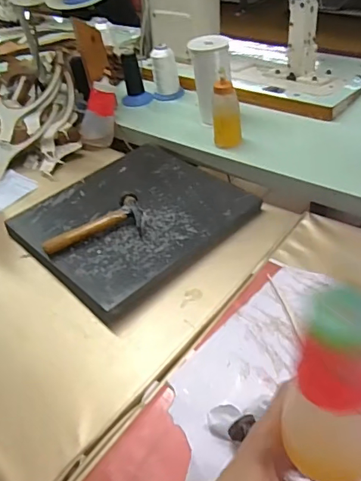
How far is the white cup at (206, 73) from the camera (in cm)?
90.1
